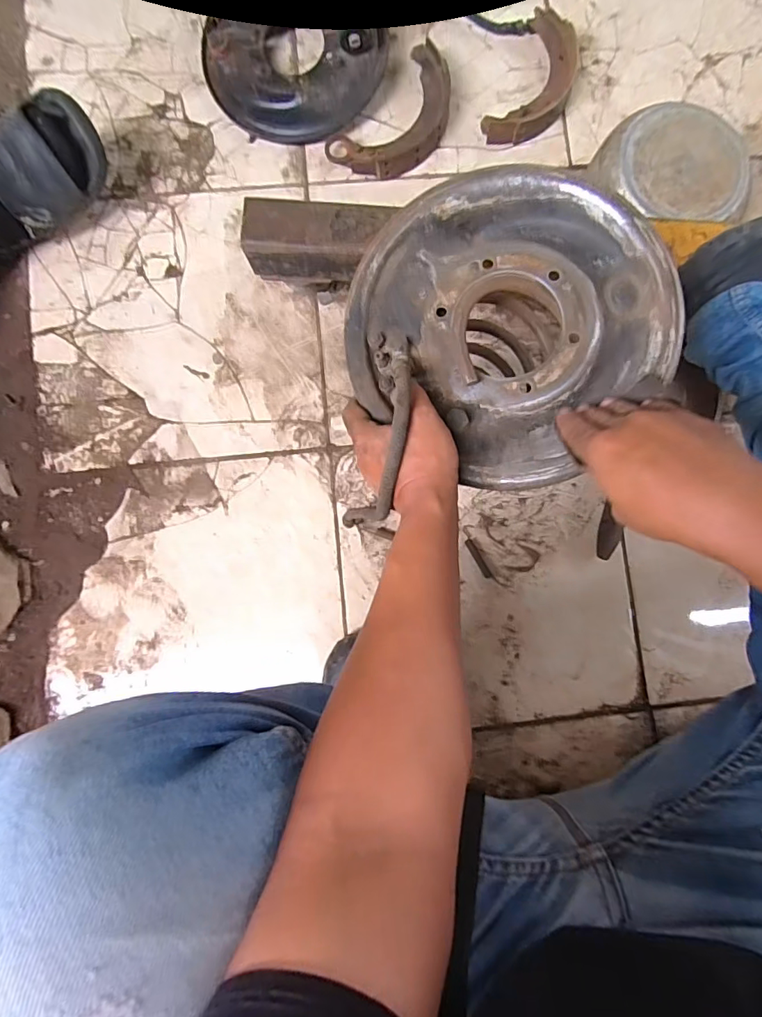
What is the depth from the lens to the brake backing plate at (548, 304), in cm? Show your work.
Opposite edges: (344, 327), (685, 327)
Physical size across the line of sight ≈ 28.2 cm
Size in the image = 685 − 344 = 341 px
Focal length ≈ 490 px
Distance from the camera = focal length × physical size / size in the image = 490 × 28.2 / 341 = 40.5 cm
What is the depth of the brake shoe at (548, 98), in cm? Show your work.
Opposite edges: (553, 9), (489, 145)
Physical size across the line of sight ≈ 22.7 cm
Size in the image = √((553 − 489)² + (145 − 9)²) = 150 px
Distance from the camera = focal length × physical size / size in the image = 490 × 22.7 / 150 = 74.2 cm
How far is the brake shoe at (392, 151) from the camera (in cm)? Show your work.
Opposite edges: (436, 46), (330, 162)
Physical size across the line of sight ≈ 23.2 cm
Size in the image = √((436 − 330)² + (162 − 46)²) = 157 px
Distance from the camera = focal length × physical size / size in the image = 490 × 23.2 / 157 = 72.4 cm
